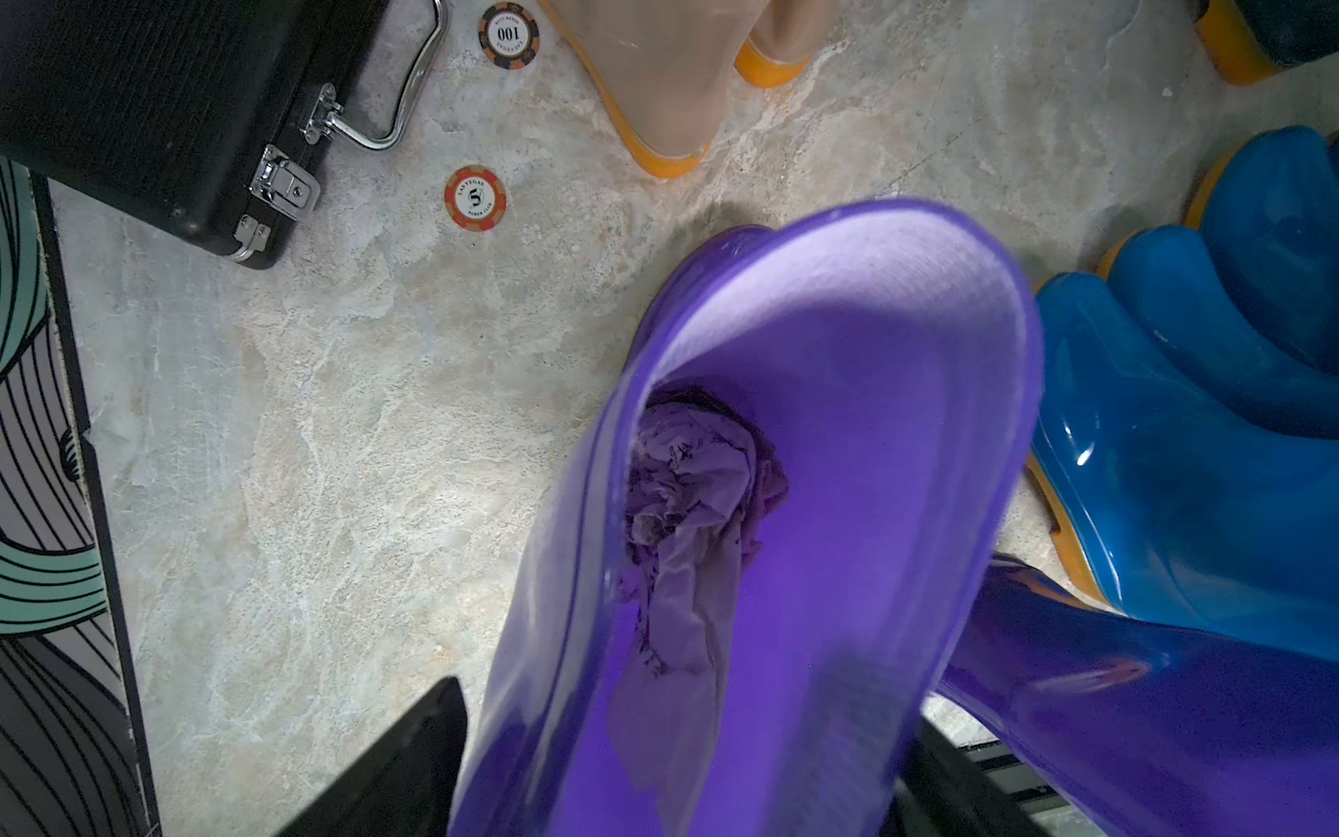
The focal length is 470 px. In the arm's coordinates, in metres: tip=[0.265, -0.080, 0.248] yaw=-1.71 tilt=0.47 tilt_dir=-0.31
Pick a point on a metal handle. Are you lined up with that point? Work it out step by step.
Metal handle: pixel (406, 95)
Going straight down, the gripper lands at: (631, 498)
Error right in the image ≈ -0.147 m
Error up in the image ≈ 0.254 m
Image right, in the arm's axes = (cos(yaw), sin(yaw)) = (cos(-1.71), sin(-1.71)) = (-0.139, -0.990)
Image up, in the arm's axes = (-sin(yaw), cos(yaw)) = (0.990, -0.139)
Move = error right · image right + error up · image up = -0.147 · (-0.139, -0.990) + 0.254 · (0.990, -0.139) = (0.272, 0.110) m
Goal = tip + move = (0.265, -0.080) + (0.272, 0.110) = (0.537, 0.030) m
Length of the move = √(0.272² + 0.110²) = 0.293 m
Lined up (within 0.02 m)? 0.293 ≥ 0.02, so no
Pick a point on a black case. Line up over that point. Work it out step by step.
Black case: pixel (145, 109)
Going straight down, the gripper lands at: (631, 498)
Error right in the image ≈ -0.256 m
Error up in the image ≈ 0.207 m
Image right, in the arm's axes = (cos(yaw), sin(yaw)) = (cos(-1.71), sin(-1.71)) = (-0.139, -0.990)
Image up, in the arm's axes = (-sin(yaw), cos(yaw)) = (0.990, -0.139)
Move = error right · image right + error up · image up = -0.256 · (-0.139, -0.990) + 0.207 · (0.990, -0.139) = (0.241, 0.225) m
Goal = tip + move = (0.265, -0.080) + (0.241, 0.225) = (0.506, 0.145) m
Length of the move = √(0.241² + 0.225²) = 0.330 m
Already lined up (within 0.02 m)? 0.330 ≥ 0.02, so no
